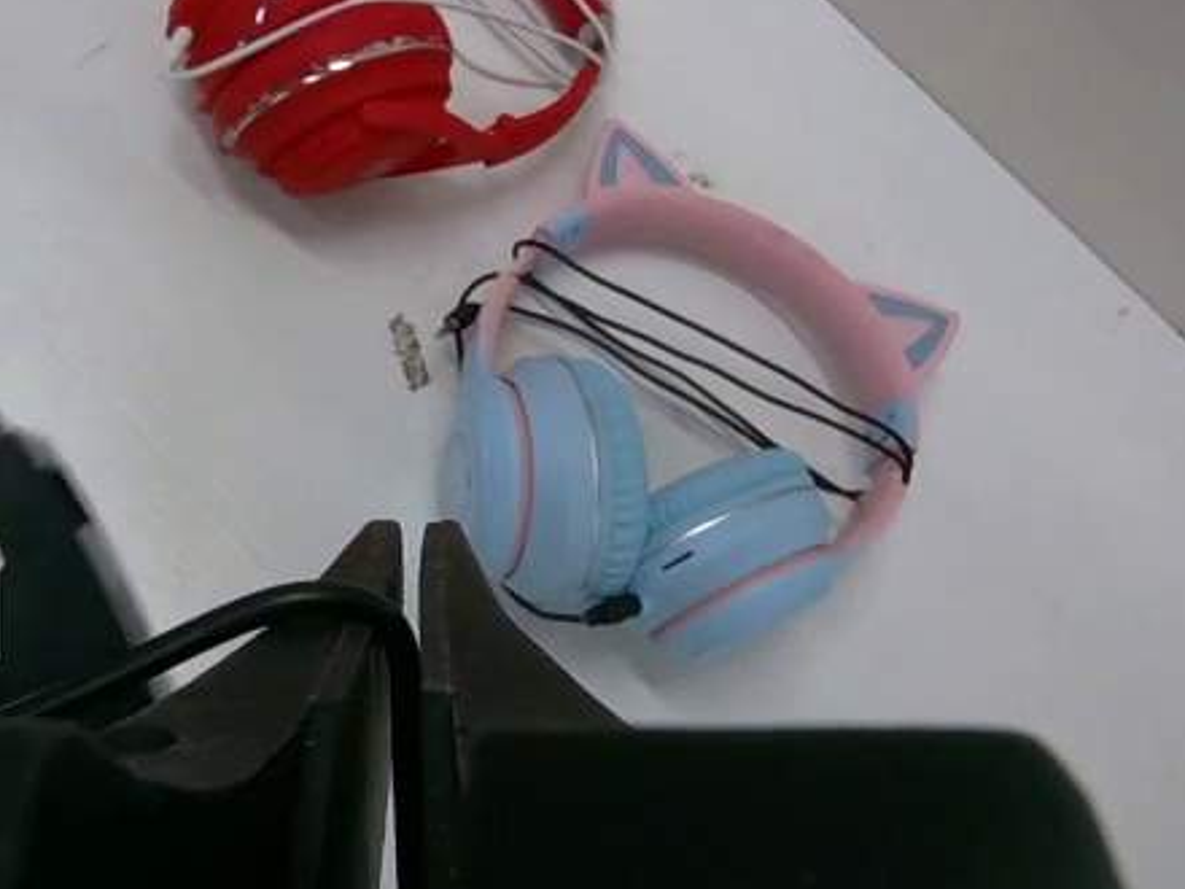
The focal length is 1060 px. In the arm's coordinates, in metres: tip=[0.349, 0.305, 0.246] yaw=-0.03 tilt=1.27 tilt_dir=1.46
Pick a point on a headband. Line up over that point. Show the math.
Headband: at (879, 340)
Where the gripper would land: (269, 717)
Error right in the picture: about 0.233 m
Error up in the picture: about 0.151 m
Picture right, in the arm's axes = (cos(yaw), sin(yaw)) = (cos(-0.03), sin(-0.03)) = (1.000, -0.030)
Picture up, in the arm's axes = (-sin(yaw), cos(yaw)) = (0.030, 1.000)
Move = error right * picture right + error up * picture up = 0.233 * (1.000, -0.030) + 0.151 * (0.030, 1.000) = (0.238, 0.144) m
Target = tip + move = (0.349, 0.305) + (0.238, 0.144) = (0.587, 0.449) m
Distance to move = sqrt(0.238^2 + 0.144^2) = 0.278 m
Lined up before the move (within 0.02 m)? 0.278 >= 0.02, so no
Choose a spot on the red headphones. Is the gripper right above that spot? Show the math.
Red headphones: at (324, 84)
Where the gripper would land: (269, 717)
Error right in the picture: about -0.002 m
Error up in the picture: about 0.200 m
Picture right, in the arm's axes = (cos(yaw), sin(yaw)) = (cos(-0.03), sin(-0.03)) = (1.000, -0.030)
Picture up, in the arm's axes = (-sin(yaw), cos(yaw)) = (0.030, 1.000)
Move = error right * picture right + error up * picture up = -0.002 * (1.000, -0.030) + 0.200 * (0.030, 1.000) = (0.004, 0.200) m
Target = tip + move = (0.349, 0.305) + (0.004, 0.200) = (0.353, 0.505) m
Distance to move = sqrt(0.004^2 + 0.200^2) = 0.200 m
Lined up (within 0.02 m)? 0.200 >= 0.02, so no
